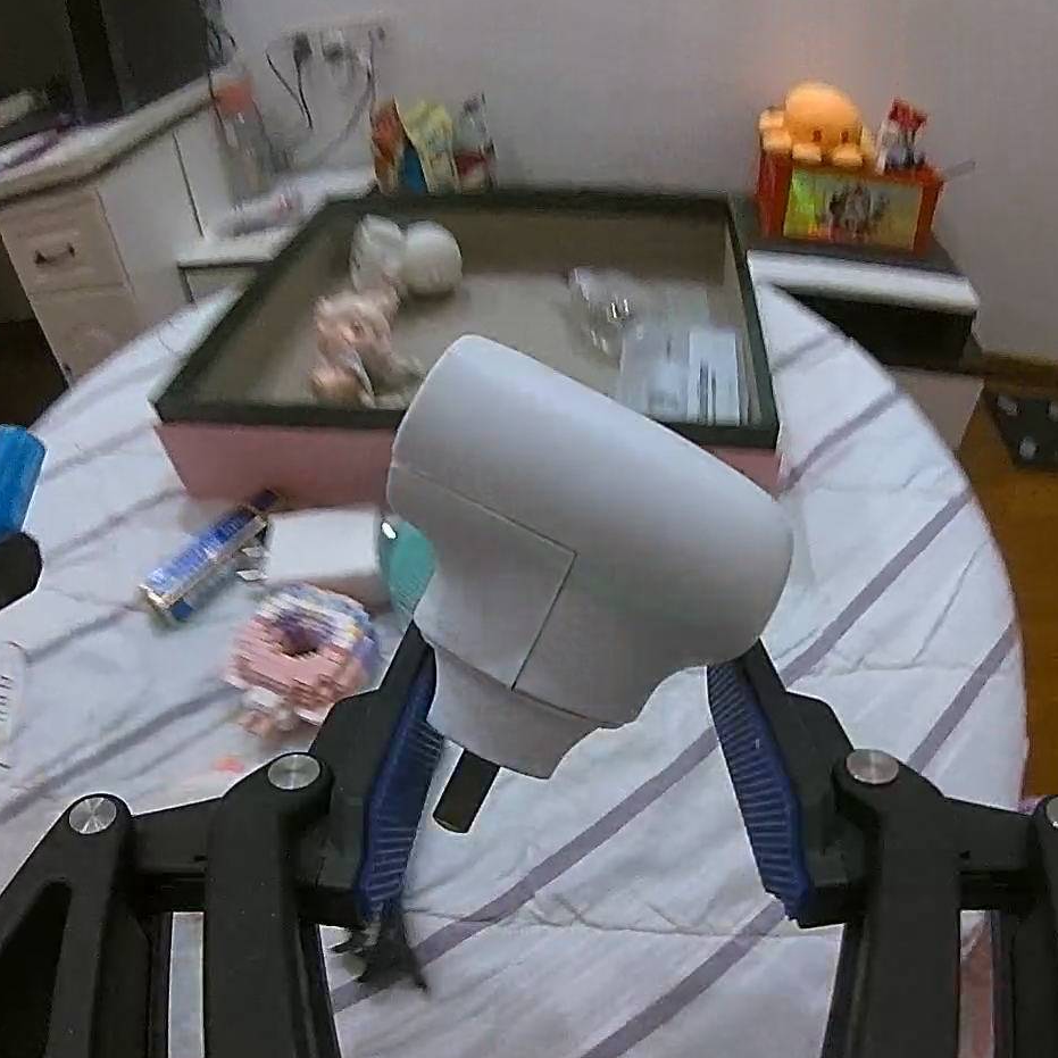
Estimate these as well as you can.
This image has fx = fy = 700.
Judged by distance to the camera, the white plastic hair dryer versus the dark blue foil box seen at (208, 555) is closer.
If the robot picked up the white plastic hair dryer, it would carry it to the dark blue foil box seen at (208, 555) by moving it to the left in the frame.
toward the white plastic hair dryer, the camera-relative depth direction for the white round toy: closer
In this shot, the vertical image direction of the white round toy with respect to the white plastic hair dryer is up.
Looking at the image, the white round toy is positioned relative to the dark blue foil box seen at (208, 555) in this vertical direction: up.
Left/right direction to push the white plastic hair dryer to the pink block-built doughnut: left.
If the robot picked up the white round toy, it would carry it to the dark blue foil box seen at (208, 555) by moving it to the left in the frame.
